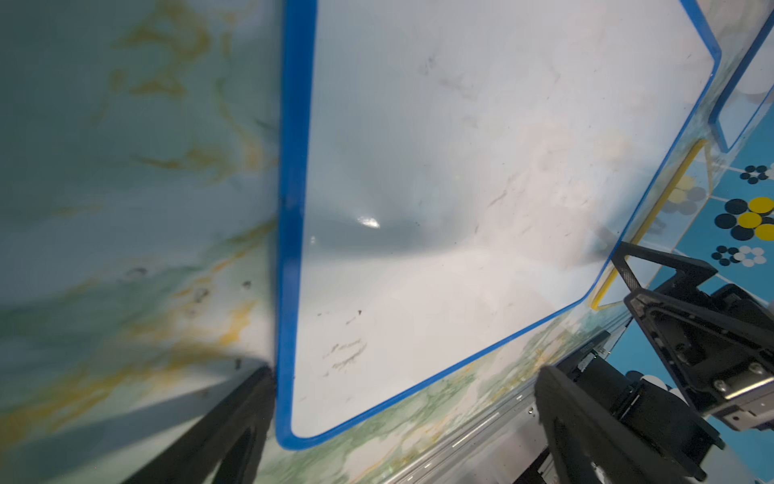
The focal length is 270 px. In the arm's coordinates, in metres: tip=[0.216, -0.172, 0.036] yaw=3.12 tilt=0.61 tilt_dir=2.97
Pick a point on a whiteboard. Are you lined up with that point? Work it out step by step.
Whiteboard: pixel (482, 126)
Going straight down, the gripper lands at: (359, 329)
Offset right in the image ≈ 0.053 m
Offset up in the image ≈ 0.071 m
Image right, in the arm's axes = (cos(yaw), sin(yaw)) = (cos(3.12), sin(3.12)) = (-1.000, 0.022)
Image up, in the arm's axes = (-sin(yaw), cos(yaw)) = (-0.022, -1.000)
Move = offset right · image right + offset up · image up = 0.053 · (-1.000, 0.022) + 0.071 · (-0.022, -1.000) = (-0.055, -0.070) m
Goal = tip + move = (0.216, -0.172) + (-0.055, -0.070) = (0.161, -0.242) m
Distance to move = √((-0.055)² + (-0.070)²) = 0.089 m
Lined up (within 0.02 m)? 0.089 ≥ 0.02, so no
